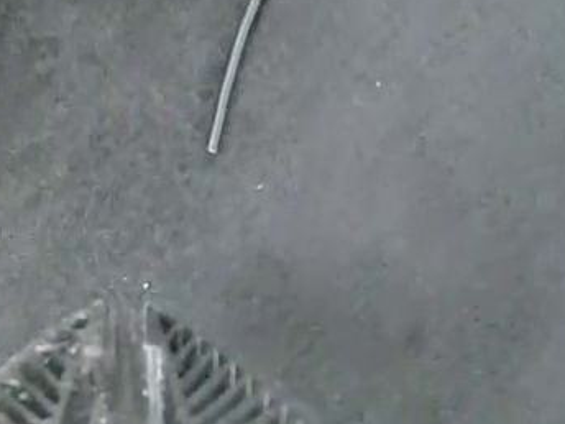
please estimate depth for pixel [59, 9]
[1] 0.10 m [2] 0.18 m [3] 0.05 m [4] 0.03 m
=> 2
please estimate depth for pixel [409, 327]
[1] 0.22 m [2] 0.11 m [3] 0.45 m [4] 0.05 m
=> 1
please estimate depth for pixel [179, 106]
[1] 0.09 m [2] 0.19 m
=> 2
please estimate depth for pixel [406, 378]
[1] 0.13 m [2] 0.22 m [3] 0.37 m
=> 2
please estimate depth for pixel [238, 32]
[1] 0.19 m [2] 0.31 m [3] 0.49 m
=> 1
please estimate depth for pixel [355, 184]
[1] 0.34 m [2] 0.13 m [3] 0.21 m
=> 3
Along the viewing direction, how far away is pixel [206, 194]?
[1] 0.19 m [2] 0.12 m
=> 1
